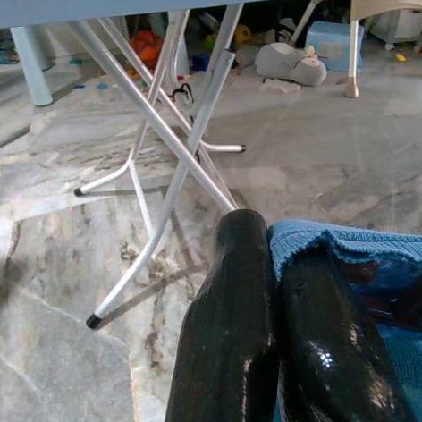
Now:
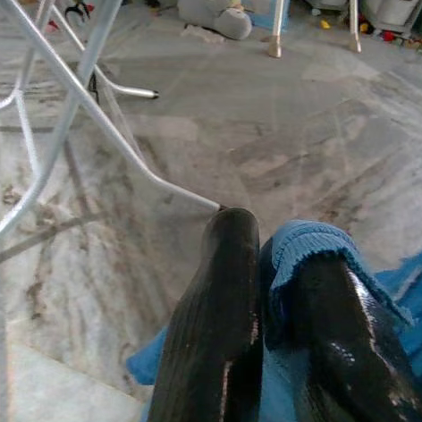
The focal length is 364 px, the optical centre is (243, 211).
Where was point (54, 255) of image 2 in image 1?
[165, 306]
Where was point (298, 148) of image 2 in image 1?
[388, 187]
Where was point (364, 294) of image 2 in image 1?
on the gripper
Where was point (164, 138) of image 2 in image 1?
[255, 188]
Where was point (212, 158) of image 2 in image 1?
[302, 204]
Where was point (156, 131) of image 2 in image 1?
[246, 183]
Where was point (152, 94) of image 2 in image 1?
[240, 148]
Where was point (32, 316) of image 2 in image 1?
[151, 365]
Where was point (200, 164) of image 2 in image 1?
[291, 210]
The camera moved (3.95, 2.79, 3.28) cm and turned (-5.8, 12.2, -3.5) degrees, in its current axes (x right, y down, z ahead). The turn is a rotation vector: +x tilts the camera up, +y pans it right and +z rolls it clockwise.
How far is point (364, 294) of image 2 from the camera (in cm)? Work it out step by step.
In image 1: it moves with the camera, so can't triangulate
Depth by eye ≈ 6.2 cm
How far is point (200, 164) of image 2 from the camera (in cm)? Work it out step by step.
In image 1: (291, 210)
Lens distortion: small
Without the rotation = (291, 210) rotated by (5.8, -12.2, 3.5) degrees = (214, 174)
Shift in x = 214 − 200 = 14 px
Pixels from centre = 214 − 243 = -29 px
Depth = (focal length × move right − pixels from centre × move ahead) ÷ shift = (364 × 3.95 − (-29) × 3.28) ÷ 14 = (1437.8 − (-95.12)) ÷ 14 = 1532.92 ÷ 14 = 109.5 cm
